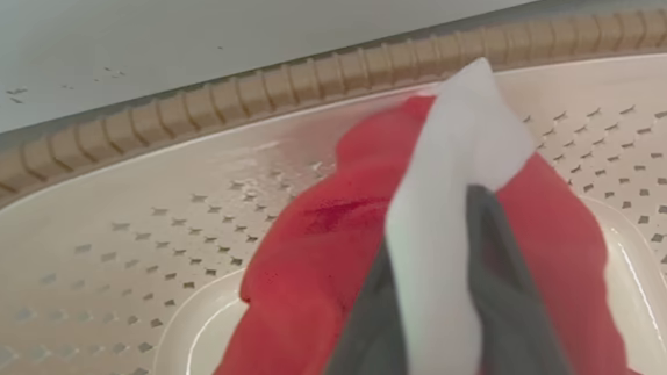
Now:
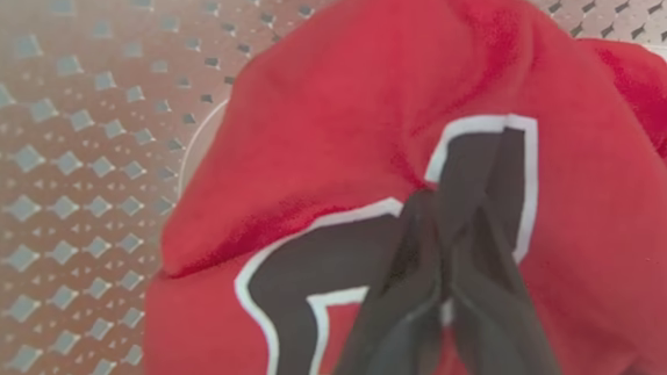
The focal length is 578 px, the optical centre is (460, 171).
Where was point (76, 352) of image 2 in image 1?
out of view
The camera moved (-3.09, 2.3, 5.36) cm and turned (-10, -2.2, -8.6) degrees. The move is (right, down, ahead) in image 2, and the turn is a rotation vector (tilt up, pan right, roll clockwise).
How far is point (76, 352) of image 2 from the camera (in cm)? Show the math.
Match in image 1: out of view, so can't triangulate
Depth by eye: about 15.5 cm
